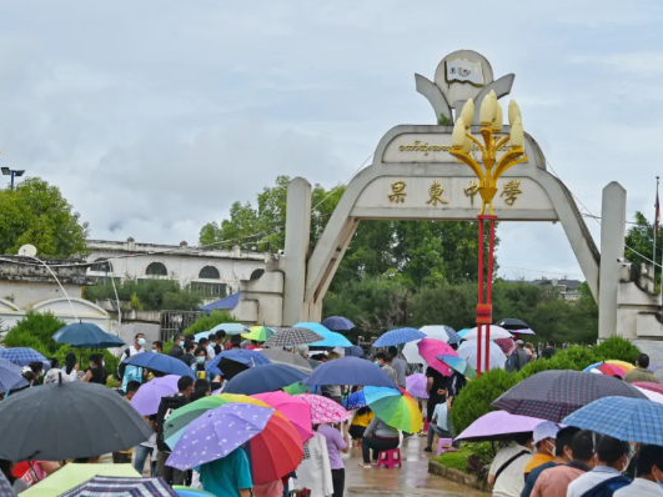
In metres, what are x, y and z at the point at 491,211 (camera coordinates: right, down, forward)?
(2.50, -0.58, 18.68)

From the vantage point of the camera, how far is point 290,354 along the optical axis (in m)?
17.3

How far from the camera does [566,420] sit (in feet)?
24.8

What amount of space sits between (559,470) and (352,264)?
57941mm

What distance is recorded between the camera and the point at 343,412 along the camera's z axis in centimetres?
1119

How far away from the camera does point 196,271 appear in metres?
77.6

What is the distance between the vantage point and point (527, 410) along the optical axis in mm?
9236

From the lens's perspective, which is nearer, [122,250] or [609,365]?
[609,365]

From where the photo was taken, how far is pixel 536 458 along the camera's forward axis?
8.70m

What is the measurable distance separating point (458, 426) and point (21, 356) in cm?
630

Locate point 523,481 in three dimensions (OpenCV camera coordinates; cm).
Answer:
(142, 172, 881)

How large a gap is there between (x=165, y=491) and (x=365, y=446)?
36.7ft

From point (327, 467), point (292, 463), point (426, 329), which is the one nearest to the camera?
point (292, 463)

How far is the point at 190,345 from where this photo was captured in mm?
19866

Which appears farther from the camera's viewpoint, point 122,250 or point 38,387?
point 122,250

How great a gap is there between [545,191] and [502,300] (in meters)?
25.7

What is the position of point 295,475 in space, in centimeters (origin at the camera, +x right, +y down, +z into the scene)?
(-33, 208, 1093)

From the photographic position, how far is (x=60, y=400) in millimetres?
7548

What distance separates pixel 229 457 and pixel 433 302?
142 ft

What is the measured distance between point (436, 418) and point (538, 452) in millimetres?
10088

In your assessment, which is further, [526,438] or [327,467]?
[327,467]

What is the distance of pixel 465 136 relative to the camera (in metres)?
18.6

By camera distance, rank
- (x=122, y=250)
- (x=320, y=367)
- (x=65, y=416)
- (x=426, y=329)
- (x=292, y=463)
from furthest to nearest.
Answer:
(x=122, y=250), (x=426, y=329), (x=320, y=367), (x=292, y=463), (x=65, y=416)
